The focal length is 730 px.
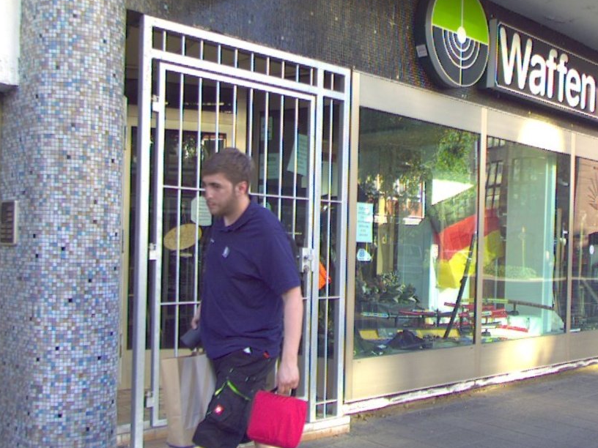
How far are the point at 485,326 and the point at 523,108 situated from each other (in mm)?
2194

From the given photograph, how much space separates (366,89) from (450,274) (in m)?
2.89

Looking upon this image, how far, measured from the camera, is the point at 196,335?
362 centimetres

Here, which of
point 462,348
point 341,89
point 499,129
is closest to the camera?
point 341,89

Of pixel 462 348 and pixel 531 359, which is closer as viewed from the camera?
pixel 462 348

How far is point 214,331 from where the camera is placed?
3.44m

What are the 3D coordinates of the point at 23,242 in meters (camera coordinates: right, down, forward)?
(-1.53, 0.10, 4.07)

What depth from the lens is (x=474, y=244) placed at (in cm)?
672

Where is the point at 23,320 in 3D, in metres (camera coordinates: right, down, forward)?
(-1.53, 0.52, 4.05)

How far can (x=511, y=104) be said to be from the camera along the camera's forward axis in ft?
23.5

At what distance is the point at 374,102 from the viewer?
5.71 m

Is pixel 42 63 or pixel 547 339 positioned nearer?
pixel 42 63

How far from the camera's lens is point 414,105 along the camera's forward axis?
607 cm

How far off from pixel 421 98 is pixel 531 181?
2.67m

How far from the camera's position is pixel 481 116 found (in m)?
6.72

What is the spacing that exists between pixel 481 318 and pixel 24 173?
4.32 metres

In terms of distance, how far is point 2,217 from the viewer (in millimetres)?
4294

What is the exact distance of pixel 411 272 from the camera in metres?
7.92

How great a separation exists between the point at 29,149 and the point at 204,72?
3.93 ft

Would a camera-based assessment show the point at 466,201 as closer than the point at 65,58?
No

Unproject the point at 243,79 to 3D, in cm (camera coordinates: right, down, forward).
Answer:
(-36, -92, 488)

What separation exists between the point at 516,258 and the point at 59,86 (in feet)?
19.3

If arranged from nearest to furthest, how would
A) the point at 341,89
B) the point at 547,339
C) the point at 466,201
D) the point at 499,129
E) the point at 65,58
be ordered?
the point at 65,58 < the point at 341,89 < the point at 499,129 < the point at 547,339 < the point at 466,201
